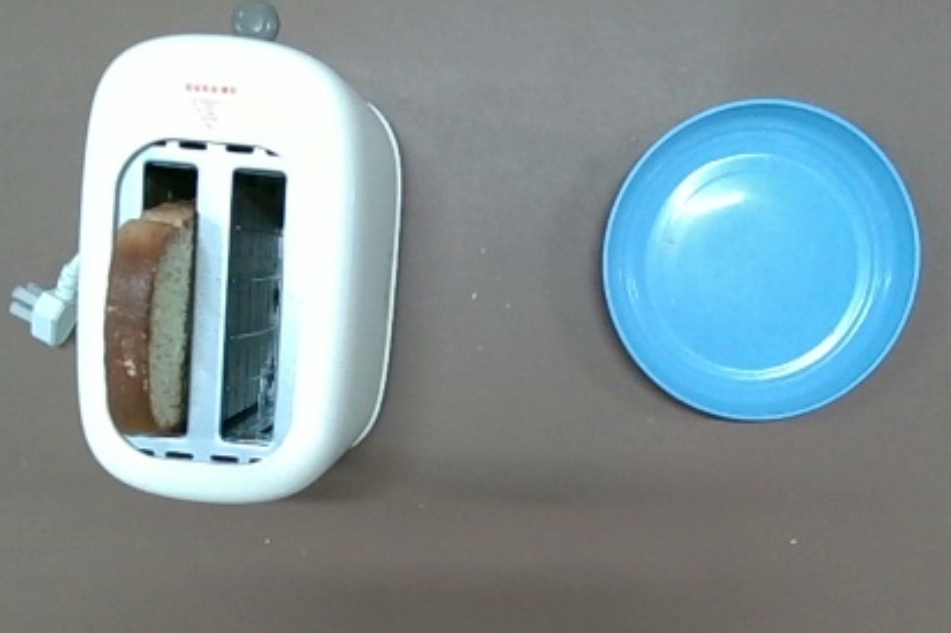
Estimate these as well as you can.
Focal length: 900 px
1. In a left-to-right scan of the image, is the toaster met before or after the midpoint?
Before.
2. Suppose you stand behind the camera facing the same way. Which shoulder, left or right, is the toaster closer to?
Left.
